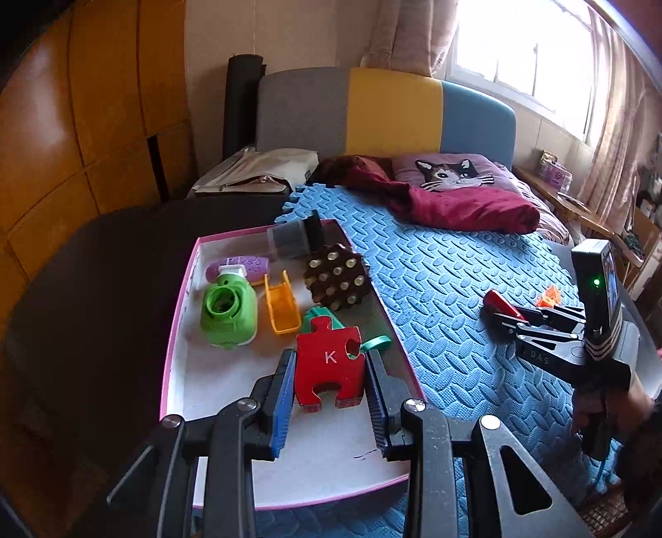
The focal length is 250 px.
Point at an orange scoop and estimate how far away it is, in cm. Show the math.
Position in the image: (282, 308)
Opposite edges: (266, 306), (296, 300)
Apparent size = √((296 − 266)² + (306 − 300)²) = 31 px
True size ≈ 2.8 cm
Depth = focal length × true size ÷ apparent size = 250 × 2.8 ÷ 31 = 22.6 cm
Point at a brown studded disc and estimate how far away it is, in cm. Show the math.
Position in the image: (336, 276)
Opposite edges: (323, 247), (351, 307)
Apparent size = √((351 − 323)² + (307 − 247)²) = 66 px
True size ≈ 6.1 cm
Depth = focal length × true size ÷ apparent size = 250 × 6.1 ÷ 66 = 23.1 cm
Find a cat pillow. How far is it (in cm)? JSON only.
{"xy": [451, 174], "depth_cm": 70.3}
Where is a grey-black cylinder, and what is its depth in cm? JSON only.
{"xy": [294, 238], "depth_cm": 28.1}
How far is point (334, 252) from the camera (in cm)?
23.3
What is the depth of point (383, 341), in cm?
19.0
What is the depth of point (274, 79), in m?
0.77
